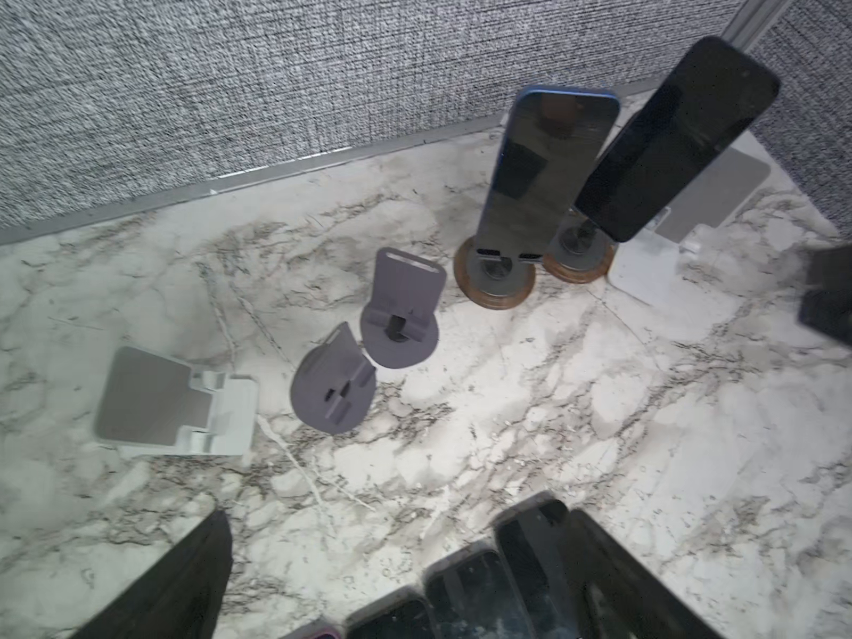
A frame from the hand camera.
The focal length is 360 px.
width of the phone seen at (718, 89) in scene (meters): 0.069
